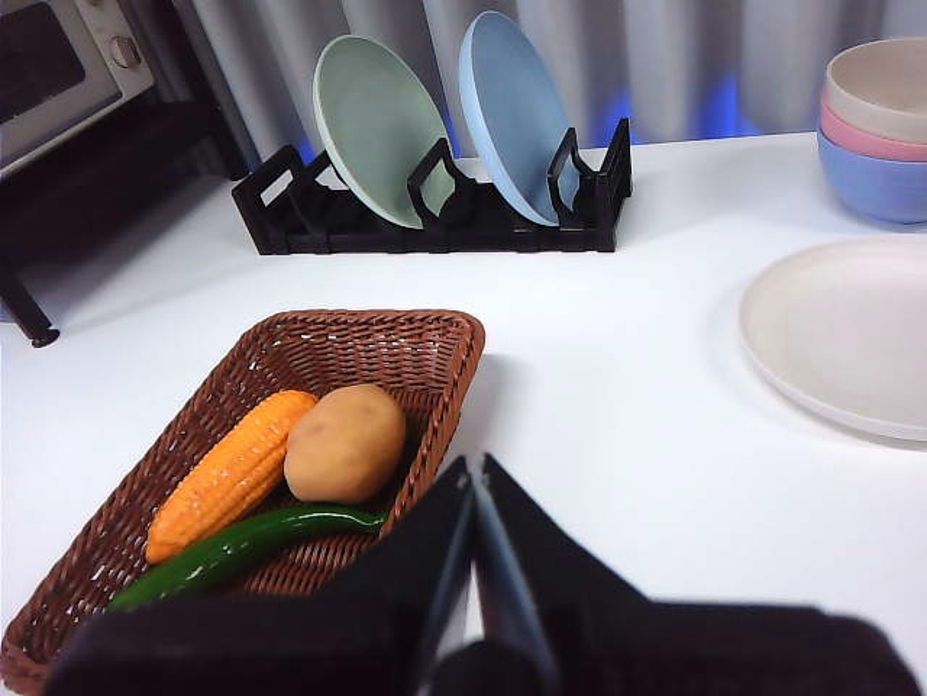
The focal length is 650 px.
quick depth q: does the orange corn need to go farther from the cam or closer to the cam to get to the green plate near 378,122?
farther
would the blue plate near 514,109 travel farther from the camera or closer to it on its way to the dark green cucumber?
closer
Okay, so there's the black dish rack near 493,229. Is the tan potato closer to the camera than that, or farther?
closer
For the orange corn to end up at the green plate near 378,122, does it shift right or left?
right
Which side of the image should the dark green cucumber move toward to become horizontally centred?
right
